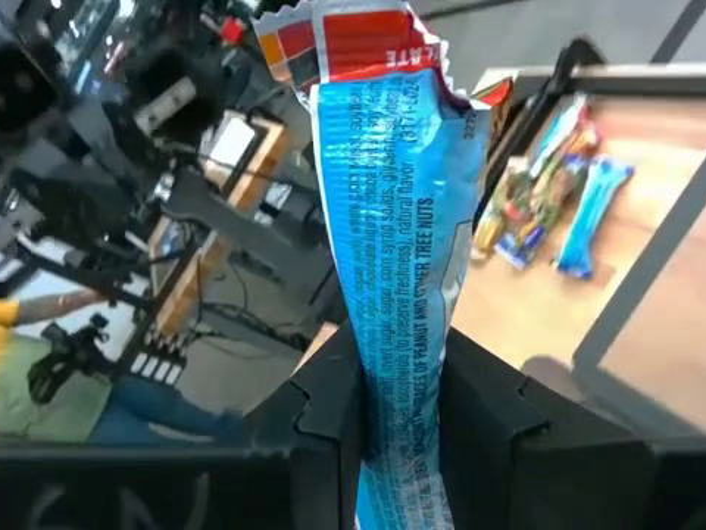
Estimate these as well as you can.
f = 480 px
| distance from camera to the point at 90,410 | 1.67 m |
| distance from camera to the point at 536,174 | 0.55 m |
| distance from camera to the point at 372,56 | 0.07 m |
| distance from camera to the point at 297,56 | 0.07 m |
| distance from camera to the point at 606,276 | 0.46 m |
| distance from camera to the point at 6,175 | 0.25 m |
